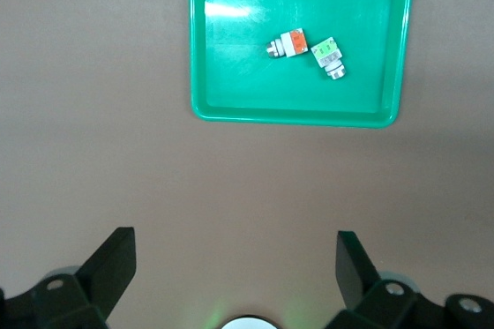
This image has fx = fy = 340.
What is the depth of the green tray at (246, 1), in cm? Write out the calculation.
Actual size ≈ 33.7 cm
Opposite edges: (190, 43), (404, 44)
Size in pixels = √((404 - 190)² + (44 - 43)²) = 214 px
Depth = focal length · actual size / size in pixels = 340 · 33.7 / 214 = 53.5 cm
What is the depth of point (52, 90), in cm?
61.2
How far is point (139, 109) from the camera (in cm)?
60.8
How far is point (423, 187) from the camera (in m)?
0.598
